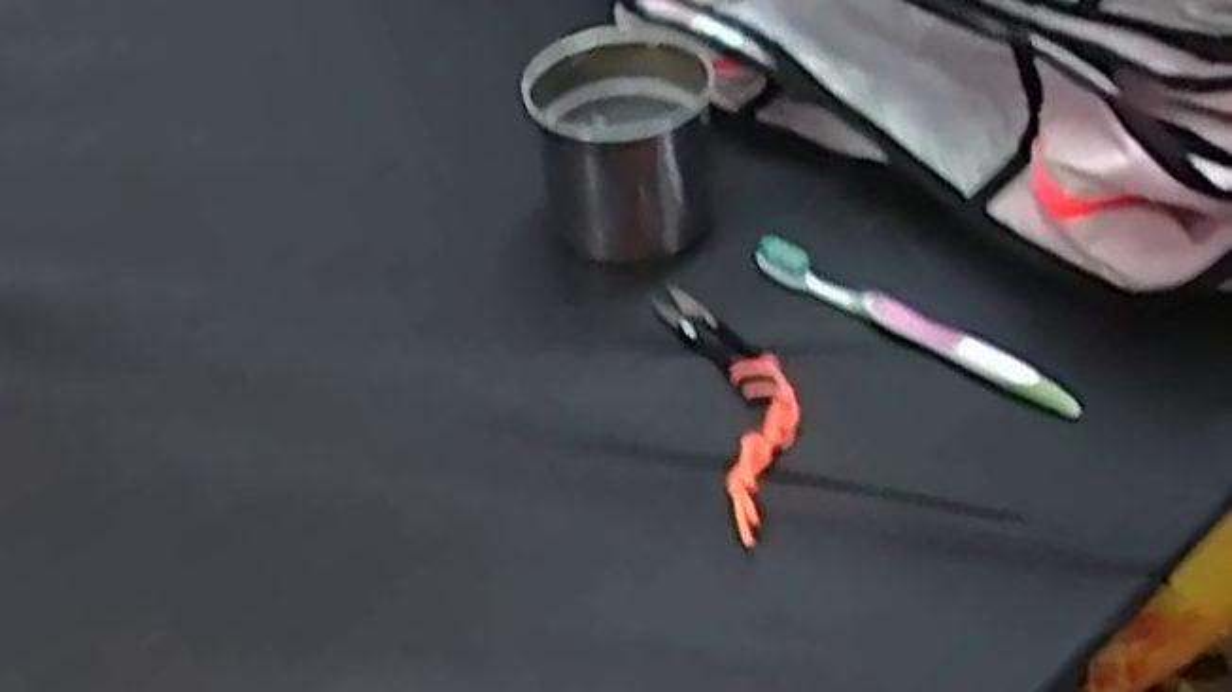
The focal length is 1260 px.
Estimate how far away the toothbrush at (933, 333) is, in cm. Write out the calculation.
Opposite edges: (755, 249), (1082, 412)
Real size parallel to the image plane ≈ 18.8 cm
Apparent size = sqrt((1082 - 755)^2 + (412 - 249)^2) = 365 px
Depth = focal length * real size / apparent size = 1260 * 18.8 / 365 = 64.9 cm
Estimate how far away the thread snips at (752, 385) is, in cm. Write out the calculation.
Opposite edges: (665, 285), (759, 534)
Real size parallel to the image plane ≈ 13.1 cm
Apparent size = sqrt((759 - 665)^2 + (534 - 285)^2) = 266 px
Depth = focal length * real size / apparent size = 1260 * 13.1 / 266 = 62.1 cm
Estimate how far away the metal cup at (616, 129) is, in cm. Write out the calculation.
Opposite edges: (614, 25), (614, 264)
Real size parallel to the image plane ≈ 13.7 cm
Apparent size = 264 - 25 = 239 px
Depth = focal length * real size / apparent size = 1260 * 13.7 / 239 = 72.2 cm
